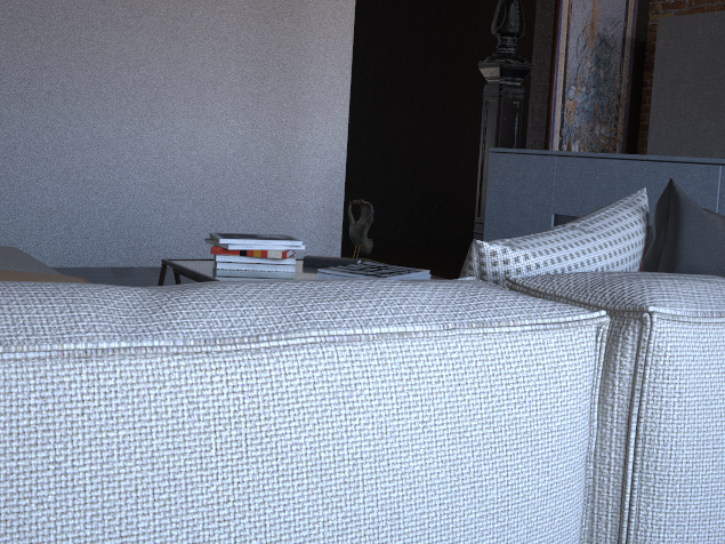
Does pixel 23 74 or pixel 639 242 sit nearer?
pixel 639 242

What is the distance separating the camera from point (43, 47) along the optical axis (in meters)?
5.73

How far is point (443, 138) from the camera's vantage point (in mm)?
8447

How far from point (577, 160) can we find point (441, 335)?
336cm

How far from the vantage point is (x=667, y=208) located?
1.60 meters

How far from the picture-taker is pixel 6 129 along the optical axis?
5688mm

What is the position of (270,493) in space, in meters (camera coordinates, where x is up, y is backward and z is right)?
(-0.19, -0.89, -0.08)

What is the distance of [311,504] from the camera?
2.98 feet

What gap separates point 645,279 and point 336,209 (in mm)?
5595

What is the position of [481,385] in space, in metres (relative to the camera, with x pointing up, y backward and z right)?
(-0.11, -1.01, 0.12)

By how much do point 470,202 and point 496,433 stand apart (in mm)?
7168

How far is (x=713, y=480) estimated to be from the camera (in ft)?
3.84

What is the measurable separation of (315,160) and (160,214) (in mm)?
1112

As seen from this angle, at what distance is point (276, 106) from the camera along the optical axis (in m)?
6.48

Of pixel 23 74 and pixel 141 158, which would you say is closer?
pixel 23 74

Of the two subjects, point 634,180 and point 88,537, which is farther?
point 634,180

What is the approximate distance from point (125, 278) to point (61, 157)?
848 mm

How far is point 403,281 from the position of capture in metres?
1.10

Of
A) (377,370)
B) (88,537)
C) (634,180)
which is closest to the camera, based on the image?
(88,537)

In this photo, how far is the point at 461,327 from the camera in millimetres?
1017

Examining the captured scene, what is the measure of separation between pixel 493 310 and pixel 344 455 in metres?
0.24

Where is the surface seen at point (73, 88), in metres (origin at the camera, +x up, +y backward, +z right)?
(1.07, -5.84, -1.68)

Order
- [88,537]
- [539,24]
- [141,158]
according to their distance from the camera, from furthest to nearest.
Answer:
[539,24] → [141,158] → [88,537]
